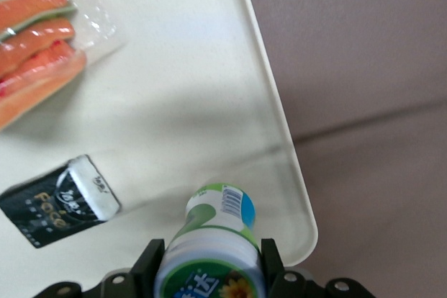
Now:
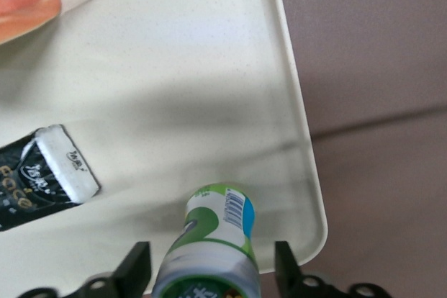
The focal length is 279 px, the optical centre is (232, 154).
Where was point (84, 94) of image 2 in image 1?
[106, 129]
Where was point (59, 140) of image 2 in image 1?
[86, 168]
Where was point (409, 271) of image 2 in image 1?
[394, 264]
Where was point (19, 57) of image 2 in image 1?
[51, 102]
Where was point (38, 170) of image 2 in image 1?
[71, 194]
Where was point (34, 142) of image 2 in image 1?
[67, 172]
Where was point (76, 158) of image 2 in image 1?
[100, 182]
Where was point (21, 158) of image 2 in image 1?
[57, 186]
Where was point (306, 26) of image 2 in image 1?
[287, 65]
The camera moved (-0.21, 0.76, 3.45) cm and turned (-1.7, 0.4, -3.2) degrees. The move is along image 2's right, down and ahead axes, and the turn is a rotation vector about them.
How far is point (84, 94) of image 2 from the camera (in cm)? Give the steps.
In image 1: (106, 129)
Lens distortion: small
Without the rotation = (106, 129) rotated by (1.7, -0.4, 3.2) degrees = (105, 113)
Parallax in x = 105 - 84 = 21 px
Pixels from centre = 105 - 232 = -127 px
Depth = (focal length * move right - pixels from centre * move ahead) / parallax = (279 * (-0.21) - (-127) * 3.45) / 21 = (-58.59 - (-438.15)) / 21 = 379.56 / 21 = 18.1 cm
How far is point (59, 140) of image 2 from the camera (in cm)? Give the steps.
In image 1: (86, 168)
Lens distortion: small
Without the rotation = (86, 168) rotated by (1.7, -0.4, 3.2) degrees = (83, 152)
Parallax in x = 83 - 59 = 24 px
Pixels from centre = 83 - 232 = -149 px
Depth = (focal length * move right - pixels from centre * move ahead) / parallax = (279 * (-0.21) - (-149) * 3.45) / 24 = (-58.59 - (-514.05)) / 24 = 455.46 / 24 = 19.0 cm
